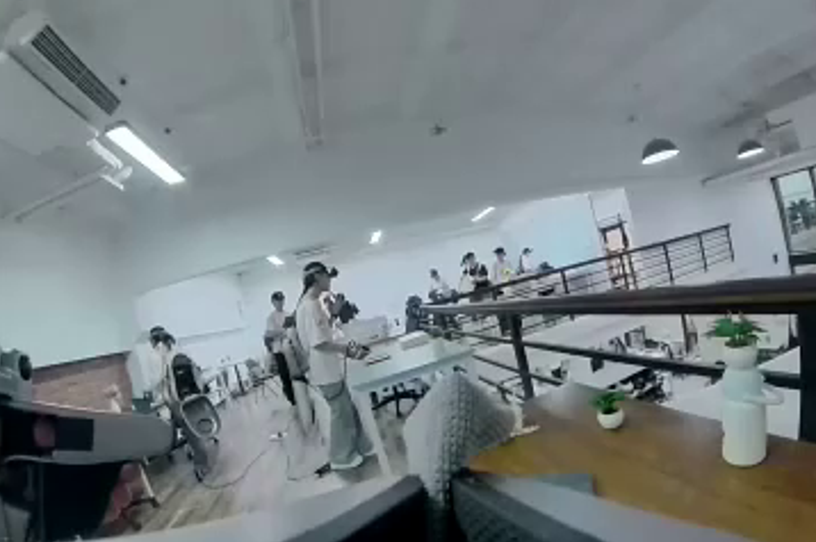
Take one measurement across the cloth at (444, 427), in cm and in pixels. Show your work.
Physical size ≈ 2.3 cm
Edge pixels: (420, 404), (474, 456)
Apparent size = √((474 − 420)² + (456 − 404)²) = 75 px
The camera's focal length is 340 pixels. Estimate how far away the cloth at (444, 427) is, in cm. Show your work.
Depth = focal length × physical size / apparent size = 340 × 2.3 / 75 = 10.4 cm
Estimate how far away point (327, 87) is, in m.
2.988
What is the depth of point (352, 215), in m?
4.010
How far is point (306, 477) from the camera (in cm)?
252.1
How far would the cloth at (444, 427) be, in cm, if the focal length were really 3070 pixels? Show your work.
Depth = focal length × physical size / apparent size = 3070 × 2.3 / 75 = 94.1 cm
